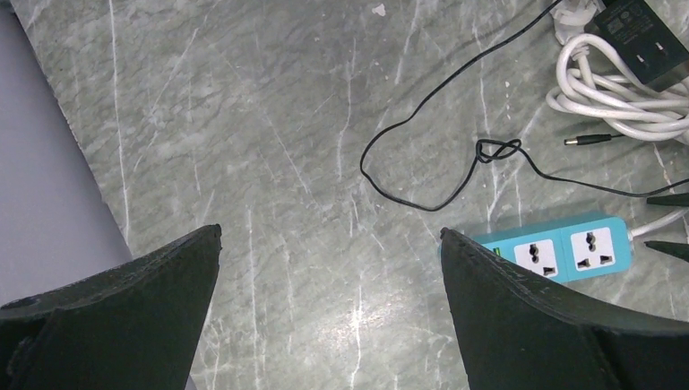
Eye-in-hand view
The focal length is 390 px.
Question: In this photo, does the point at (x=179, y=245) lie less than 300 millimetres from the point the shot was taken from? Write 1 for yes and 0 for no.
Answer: 1

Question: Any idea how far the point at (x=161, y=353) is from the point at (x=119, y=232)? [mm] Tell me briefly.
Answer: Around 341 millimetres, point to point.

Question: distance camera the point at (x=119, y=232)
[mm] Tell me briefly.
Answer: That's 393 millimetres.

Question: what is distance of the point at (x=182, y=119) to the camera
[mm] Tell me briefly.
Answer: About 376 millimetres from the camera.

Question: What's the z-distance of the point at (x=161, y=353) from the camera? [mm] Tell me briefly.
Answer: I'd estimate 104 millimetres.

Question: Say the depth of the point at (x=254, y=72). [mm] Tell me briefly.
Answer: 368 millimetres.

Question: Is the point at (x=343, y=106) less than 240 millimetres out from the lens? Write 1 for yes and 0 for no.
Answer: 0

